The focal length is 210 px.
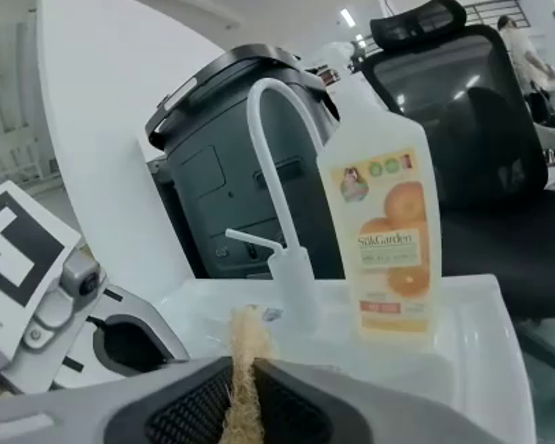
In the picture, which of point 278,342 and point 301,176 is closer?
point 278,342

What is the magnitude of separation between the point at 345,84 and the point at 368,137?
6.1cm

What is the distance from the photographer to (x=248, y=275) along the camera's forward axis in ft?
2.062

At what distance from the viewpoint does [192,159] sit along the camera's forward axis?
60.1cm

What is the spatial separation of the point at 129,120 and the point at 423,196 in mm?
794

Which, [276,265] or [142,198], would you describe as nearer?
[276,265]

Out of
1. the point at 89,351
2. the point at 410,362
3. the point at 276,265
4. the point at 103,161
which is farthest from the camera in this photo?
the point at 103,161

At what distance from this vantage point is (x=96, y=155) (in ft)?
1.518

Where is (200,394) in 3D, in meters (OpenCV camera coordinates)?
(-0.030, 0.070, 0.062)

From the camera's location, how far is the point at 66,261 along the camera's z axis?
85 millimetres

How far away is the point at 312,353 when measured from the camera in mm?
257

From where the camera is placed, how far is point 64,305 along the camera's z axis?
0.077 meters

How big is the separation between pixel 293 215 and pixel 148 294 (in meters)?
0.482

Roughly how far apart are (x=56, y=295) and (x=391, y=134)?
258 mm

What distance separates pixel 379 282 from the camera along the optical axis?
7.61 inches

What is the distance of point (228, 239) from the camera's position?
24.59 inches

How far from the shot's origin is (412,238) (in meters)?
0.167

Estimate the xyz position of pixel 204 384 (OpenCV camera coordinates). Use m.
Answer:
(-0.029, 0.068, 0.067)

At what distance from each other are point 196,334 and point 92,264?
408 mm

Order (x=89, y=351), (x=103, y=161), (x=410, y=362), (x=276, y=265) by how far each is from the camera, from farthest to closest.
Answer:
(x=103, y=161) > (x=276, y=265) > (x=410, y=362) > (x=89, y=351)

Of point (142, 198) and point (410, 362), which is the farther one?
point (142, 198)

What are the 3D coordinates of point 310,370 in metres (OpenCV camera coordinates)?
(0.018, 0.069, 0.082)

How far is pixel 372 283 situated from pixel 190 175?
0.600m
